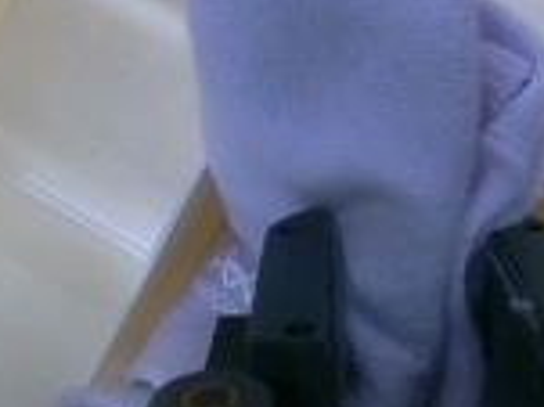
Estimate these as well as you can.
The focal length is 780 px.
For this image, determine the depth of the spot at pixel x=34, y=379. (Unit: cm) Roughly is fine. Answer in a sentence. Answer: The camera is separated from the spot at pixel x=34, y=379 by 11 cm.
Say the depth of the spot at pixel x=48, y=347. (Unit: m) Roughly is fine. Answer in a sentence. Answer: In this image, the depth of the spot at pixel x=48, y=347 is roughly 0.13 m.
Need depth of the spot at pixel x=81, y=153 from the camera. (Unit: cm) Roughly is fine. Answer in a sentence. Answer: The spot at pixel x=81, y=153 appears at a camera distance of 16 cm.
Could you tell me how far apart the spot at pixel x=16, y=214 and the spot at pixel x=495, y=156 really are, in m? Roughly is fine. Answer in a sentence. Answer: The estimated distance from the spot at pixel x=495, y=156 to the spot at pixel x=16, y=214 is 0.10 m.
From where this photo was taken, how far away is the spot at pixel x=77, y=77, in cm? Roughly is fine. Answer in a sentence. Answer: In this image, the depth of the spot at pixel x=77, y=77 is roughly 16 cm.
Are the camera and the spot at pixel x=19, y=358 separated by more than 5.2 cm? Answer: Yes.
